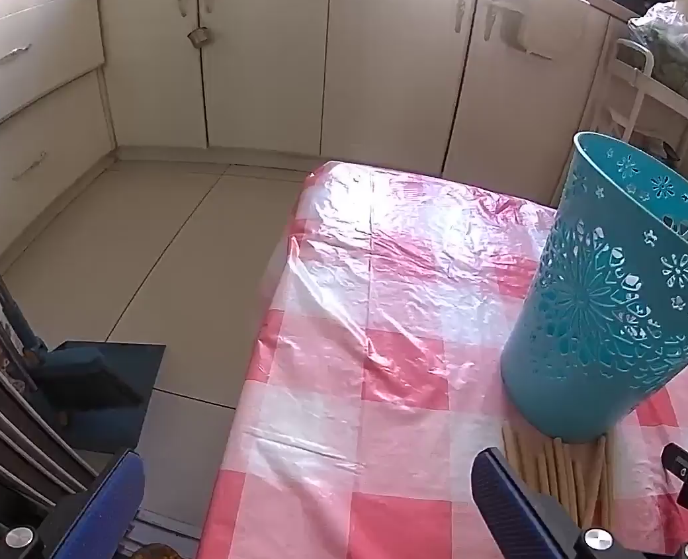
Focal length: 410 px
> Depth estimate for pixel [215, 79], please.
[A] 52.4cm
[B] 25.6cm
[C] 107.5cm
[D] 12.5cm
C
> So how far is pixel [290, 171] from pixel [215, 79]?
[A] 38.4cm
[B] 11.8cm
[C] 21.3cm
[D] 6.5cm
A
> How far into the scene is pixel [616, 313], counting from the camera?
[A] 15.7cm
[B] 8.7cm
A
> need distance pixel [202, 76] to pixel [599, 397]
[A] 124.4cm
[B] 213.0cm
A
> Judge whether pixel [202, 76] lies more than 60cm away from the camera.
[A] No
[B] Yes
B
